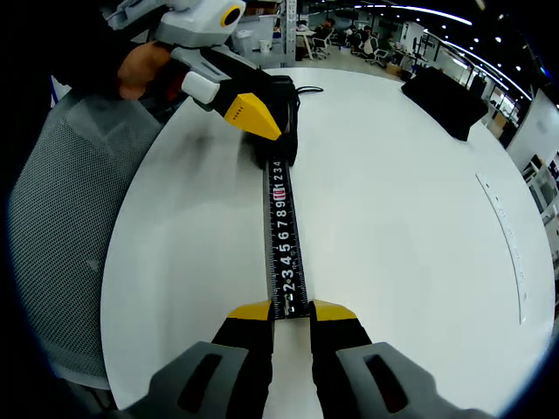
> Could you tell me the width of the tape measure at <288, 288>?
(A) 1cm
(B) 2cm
(B) 2cm
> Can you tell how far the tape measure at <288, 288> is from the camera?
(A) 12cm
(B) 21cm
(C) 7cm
(A) 12cm
